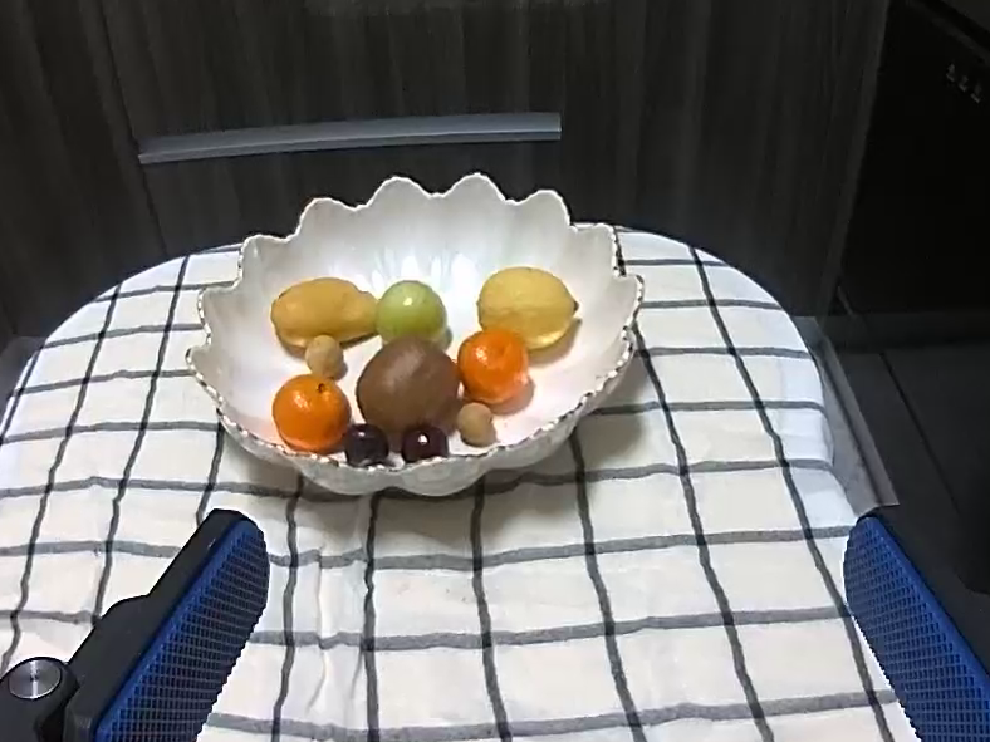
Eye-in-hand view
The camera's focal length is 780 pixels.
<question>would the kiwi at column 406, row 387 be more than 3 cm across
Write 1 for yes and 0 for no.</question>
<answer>1</answer>
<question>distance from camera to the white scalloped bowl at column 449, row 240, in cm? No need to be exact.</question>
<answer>Around 59 cm</answer>
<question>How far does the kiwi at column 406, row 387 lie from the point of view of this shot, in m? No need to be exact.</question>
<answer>Around 0.44 m</answer>
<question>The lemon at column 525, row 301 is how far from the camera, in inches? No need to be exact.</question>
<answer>Around 19 in</answer>
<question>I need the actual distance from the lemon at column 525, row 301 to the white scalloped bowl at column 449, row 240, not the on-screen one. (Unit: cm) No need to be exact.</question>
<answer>Around 12 cm</answer>
